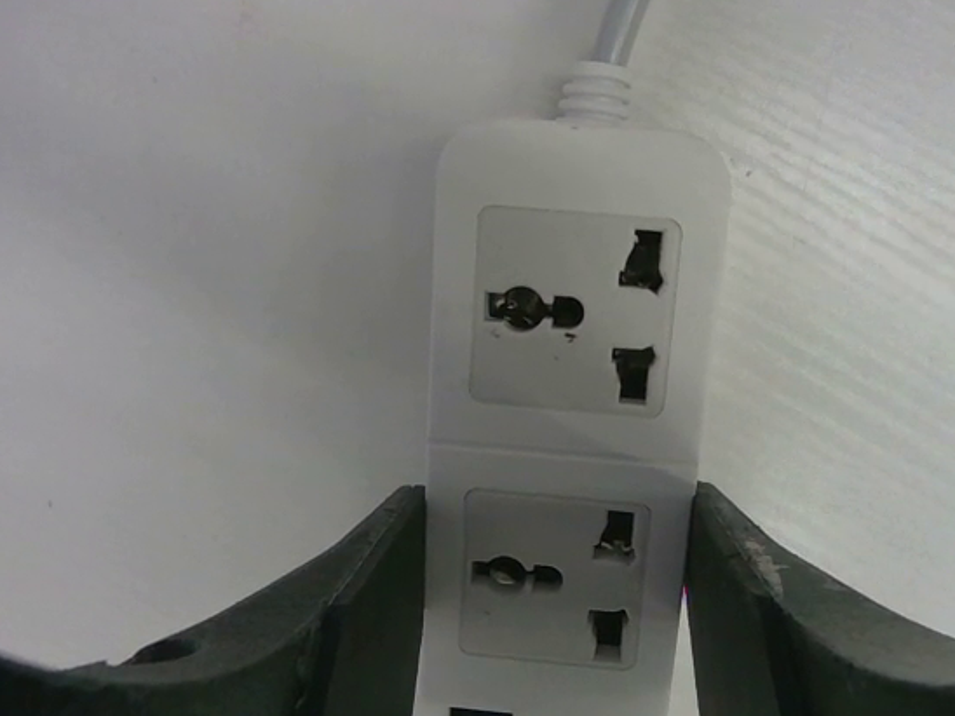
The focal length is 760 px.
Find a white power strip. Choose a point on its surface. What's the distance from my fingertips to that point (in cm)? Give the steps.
Where the fingertips would meet: pixel (558, 499), depth ≈ 14.9 cm
White power strip: pixel (584, 206), depth ≈ 12.2 cm
Ahead = object depth - fingertip depth = 12.2 - 14.9 = -2.7 cm
Right of the fingertips ≈ 0.5 cm
Down from the fingertips ≈ -5.1 cm
Straight-line distance = √(ahead² + right² + down²) = √((-2.7)² + 0.5² + (-5.1)²) = 5.8 cm
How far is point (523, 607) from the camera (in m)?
0.140
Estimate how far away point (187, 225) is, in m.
0.156
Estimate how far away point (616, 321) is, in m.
0.127
